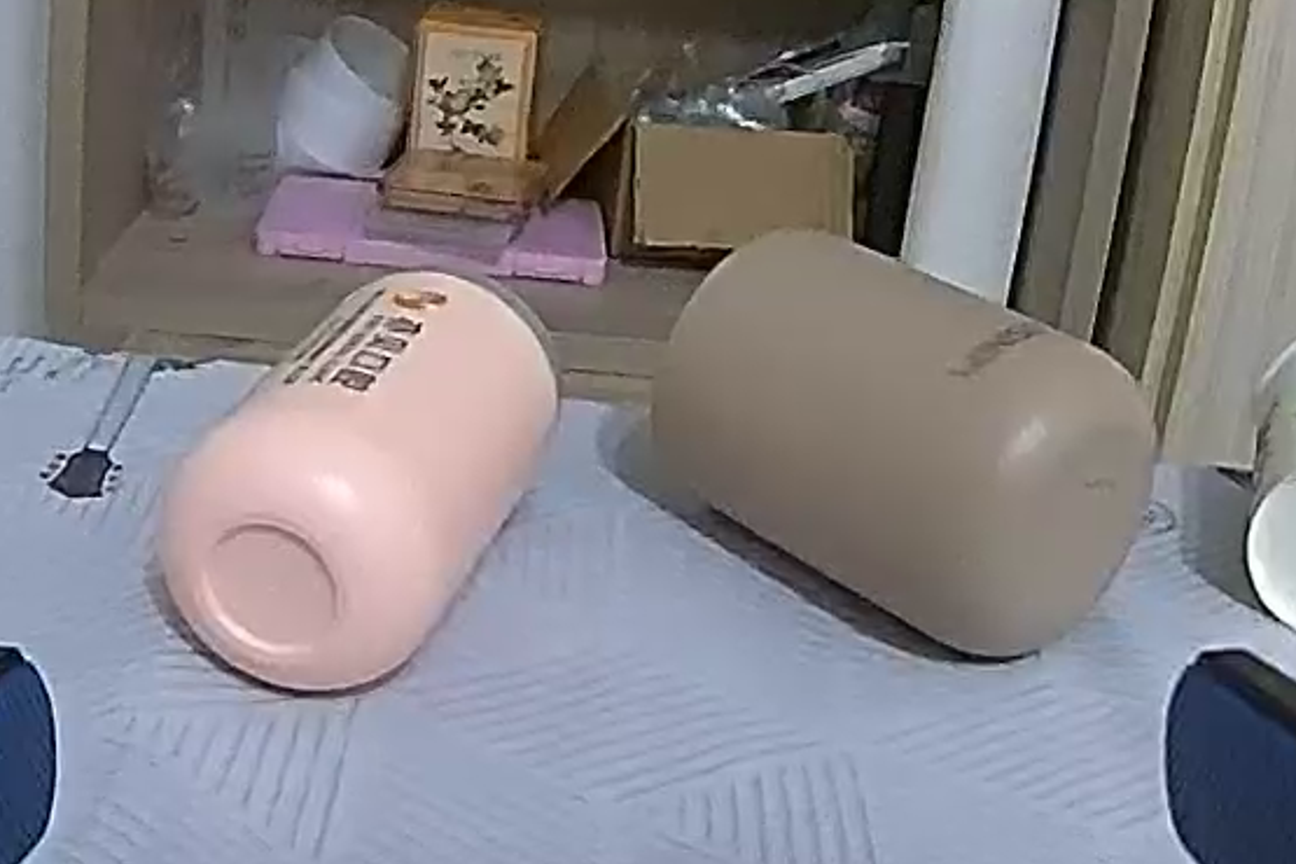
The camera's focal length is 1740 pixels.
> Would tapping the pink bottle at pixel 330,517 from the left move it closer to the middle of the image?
yes
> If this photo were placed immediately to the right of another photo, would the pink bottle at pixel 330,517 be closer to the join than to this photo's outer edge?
yes
